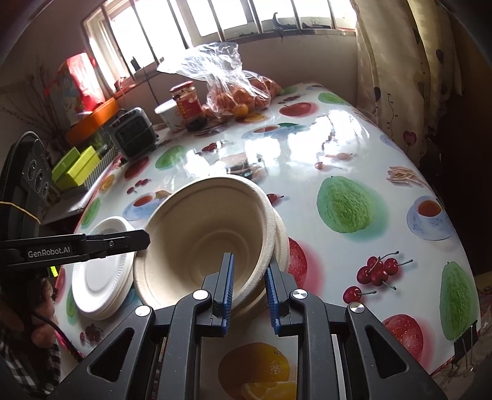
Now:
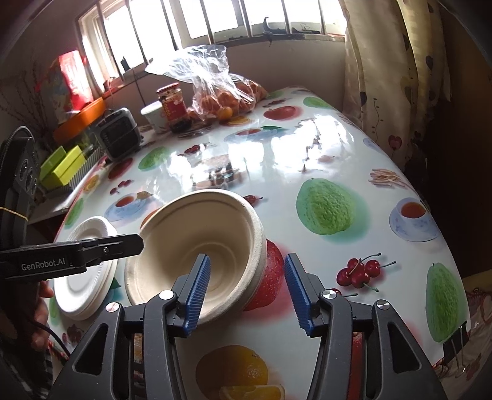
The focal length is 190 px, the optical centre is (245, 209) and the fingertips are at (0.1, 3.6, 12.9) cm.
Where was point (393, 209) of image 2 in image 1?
[410, 207]
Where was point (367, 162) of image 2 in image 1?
[384, 159]
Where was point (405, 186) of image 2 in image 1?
[421, 184]
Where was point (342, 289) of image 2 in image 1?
[362, 287]
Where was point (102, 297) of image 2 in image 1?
[122, 297]
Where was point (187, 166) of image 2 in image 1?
[205, 165]
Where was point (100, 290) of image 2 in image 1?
[121, 290]
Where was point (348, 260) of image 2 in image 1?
[368, 258]
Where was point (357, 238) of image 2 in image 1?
[377, 236]
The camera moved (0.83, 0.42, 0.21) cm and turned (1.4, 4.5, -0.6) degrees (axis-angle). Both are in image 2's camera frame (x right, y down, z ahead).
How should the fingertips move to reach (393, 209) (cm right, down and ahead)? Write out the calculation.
In image 1: (410, 207)
Lens distortion: too large to triangulate
Depth ~ 18.2 cm
Right of the camera ~ 18.2 cm
Down from the camera ~ 0.0 cm
Offset = (right, down, depth) - fingertips = (18.2, 0.0, 18.2) - (0.1, 3.6, 12.9) = (18.1, -3.6, 5.3) cm
Would the fingertips close on that exact spot? no
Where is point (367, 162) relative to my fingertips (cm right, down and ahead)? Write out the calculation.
In image 1: (384, 159)
Lens distortion: too large to triangulate
Depth ~ 24.3 cm
Right of the camera ~ 18.8 cm
Down from the camera ~ -7.3 cm
Offset = (right, down, depth) - fingertips = (18.8, -7.3, 24.3) - (0.1, 3.6, 12.9) = (18.7, -10.9, 11.4) cm
Would the fingertips close on that exact spot? no
